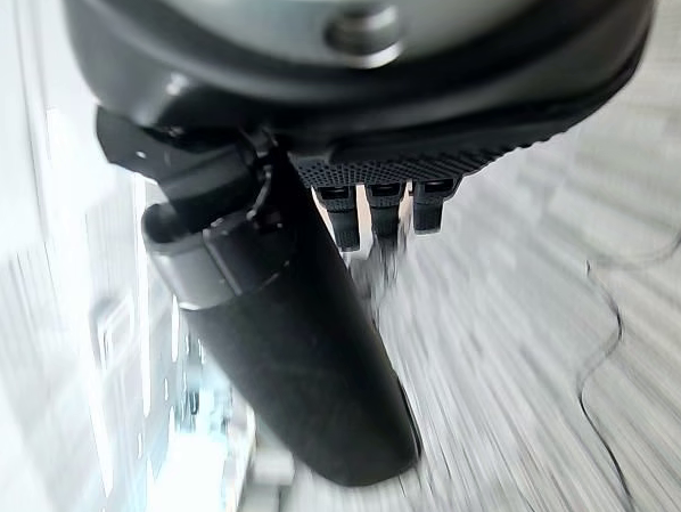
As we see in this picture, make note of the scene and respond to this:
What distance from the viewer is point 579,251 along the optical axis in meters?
0.898

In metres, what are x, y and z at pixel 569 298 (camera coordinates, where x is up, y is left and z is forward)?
(-0.111, -0.602, 0.893)

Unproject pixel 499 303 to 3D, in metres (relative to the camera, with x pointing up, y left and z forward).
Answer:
(-0.162, -0.538, 1.151)

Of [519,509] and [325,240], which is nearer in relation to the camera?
[325,240]

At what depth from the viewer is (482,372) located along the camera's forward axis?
3.785ft

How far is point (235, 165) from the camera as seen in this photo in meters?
0.058

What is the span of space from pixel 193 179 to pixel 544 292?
111.0 centimetres

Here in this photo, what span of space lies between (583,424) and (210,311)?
1.011 m

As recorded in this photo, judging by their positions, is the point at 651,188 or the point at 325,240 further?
the point at 651,188

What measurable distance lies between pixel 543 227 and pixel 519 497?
76.7 centimetres

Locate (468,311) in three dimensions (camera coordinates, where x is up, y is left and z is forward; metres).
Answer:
(-0.217, -0.497, 1.317)

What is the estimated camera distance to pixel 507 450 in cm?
97.9

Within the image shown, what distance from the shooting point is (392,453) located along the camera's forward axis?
0.261ft

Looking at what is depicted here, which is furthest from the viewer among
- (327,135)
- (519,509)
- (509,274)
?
(509,274)

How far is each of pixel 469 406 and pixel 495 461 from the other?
19.5 centimetres

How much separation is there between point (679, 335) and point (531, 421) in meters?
0.430

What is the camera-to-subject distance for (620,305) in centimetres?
76.5

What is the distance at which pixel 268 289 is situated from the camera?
6.1 cm

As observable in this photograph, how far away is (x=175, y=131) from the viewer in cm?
5.7

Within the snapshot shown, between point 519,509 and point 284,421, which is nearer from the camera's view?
point 284,421

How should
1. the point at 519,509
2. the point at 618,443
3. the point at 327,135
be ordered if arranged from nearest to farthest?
1. the point at 327,135
2. the point at 618,443
3. the point at 519,509

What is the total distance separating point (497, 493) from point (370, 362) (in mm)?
1213

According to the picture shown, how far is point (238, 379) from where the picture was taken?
0.224 feet
